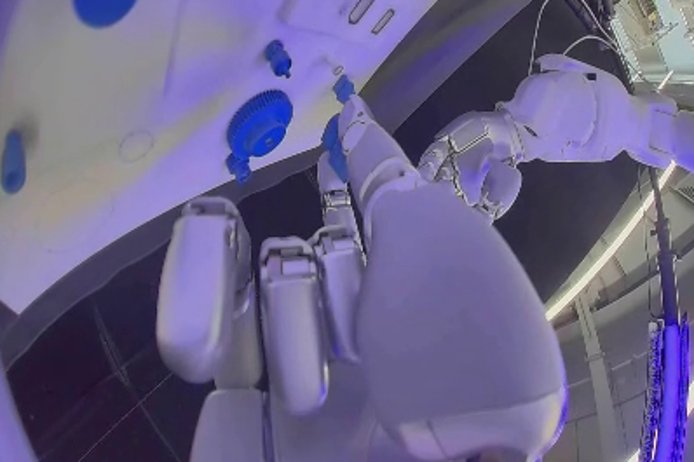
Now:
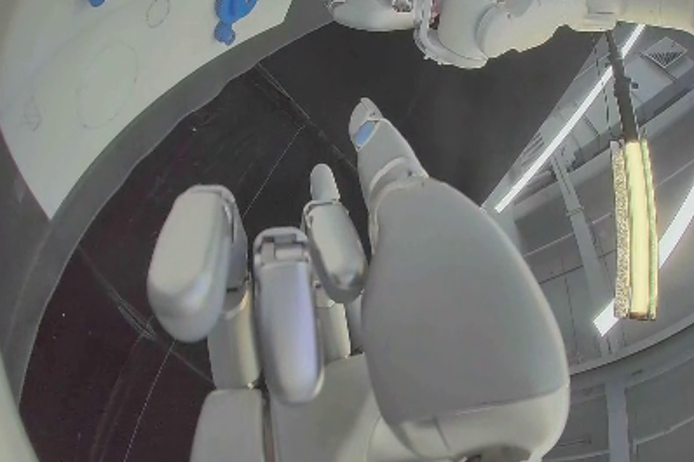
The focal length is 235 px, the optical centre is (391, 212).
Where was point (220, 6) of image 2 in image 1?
[233, 137]
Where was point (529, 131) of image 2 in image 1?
[558, 279]
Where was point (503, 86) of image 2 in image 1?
[538, 230]
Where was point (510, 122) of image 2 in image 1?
[540, 268]
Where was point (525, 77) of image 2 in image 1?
[562, 223]
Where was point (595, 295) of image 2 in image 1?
[607, 449]
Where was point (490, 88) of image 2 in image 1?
[525, 231]
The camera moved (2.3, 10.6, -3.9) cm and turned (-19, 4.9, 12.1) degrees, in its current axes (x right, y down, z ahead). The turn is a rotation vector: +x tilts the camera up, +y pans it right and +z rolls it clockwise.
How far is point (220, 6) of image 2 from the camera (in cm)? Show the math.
Match in image 1: (233, 137)
Lens distortion: too large to triangulate
Depth: about 16.8 cm
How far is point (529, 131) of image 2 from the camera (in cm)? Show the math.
Match in image 1: (558, 279)
Lens distortion: too large to triangulate
Depth: about 118.5 cm
